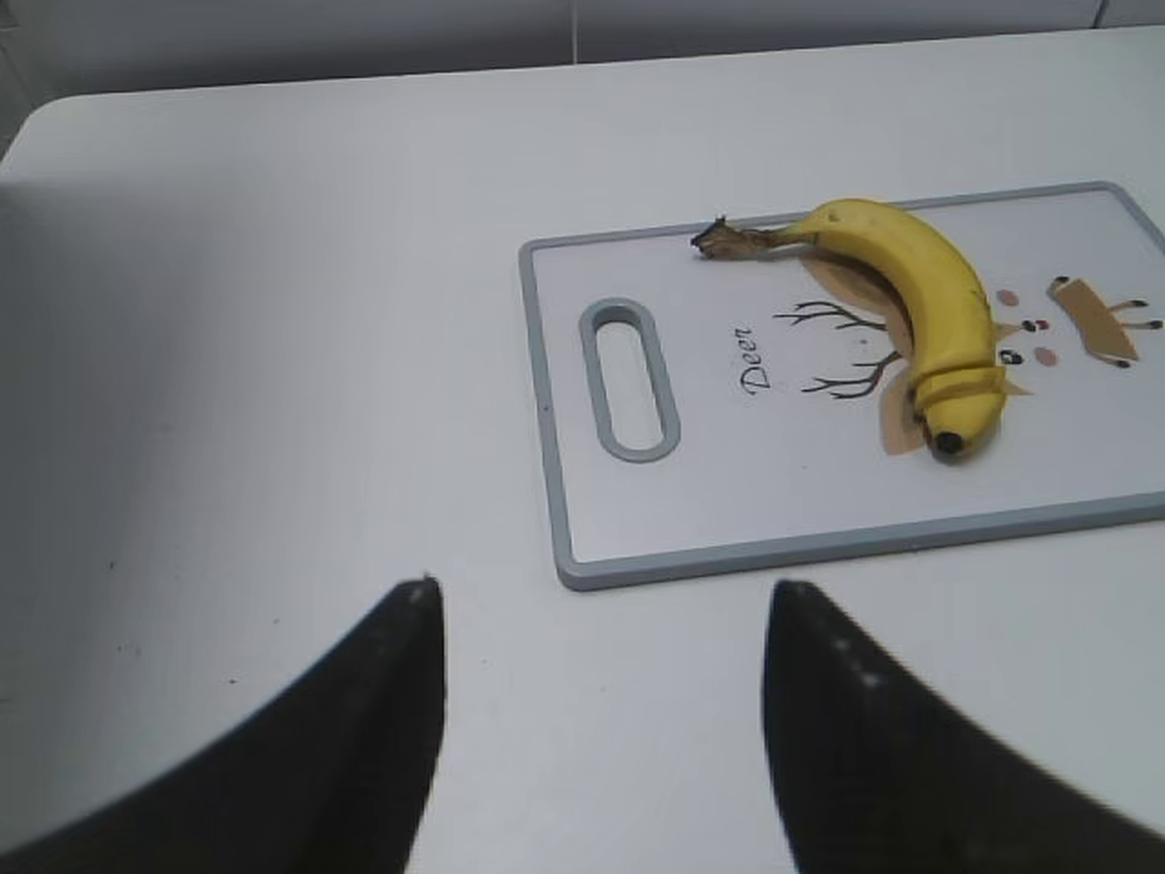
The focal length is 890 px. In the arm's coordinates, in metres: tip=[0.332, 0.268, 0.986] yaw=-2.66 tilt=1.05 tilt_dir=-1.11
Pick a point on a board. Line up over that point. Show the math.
Board: at (729, 512)
Where the gripper would land: below the image
Error right in the image ≈ 0.067 m
Error up in the image ≈ 0.168 m
Image right, in the arm's axes = (cos(yaw), sin(yaw)) = (cos(-2.66), sin(-2.66)) = (-0.886, -0.463)
Image up, in the arm's axes = (-sin(yaw), cos(yaw)) = (0.463, -0.886)
Move = error right · image right + error up · image up = 0.067 · (-0.886, -0.463) + 0.168 · (0.463, -0.886) = (0.018, -0.180) m
Goal = tip + move = (0.332, 0.268) + (0.018, -0.180) = (0.350, 0.088) m
Distance to move = √(0.018² + (-0.180)²) = 0.181 m
Already lined up (within 0.02 m)? 0.181 ≥ 0.02, so no
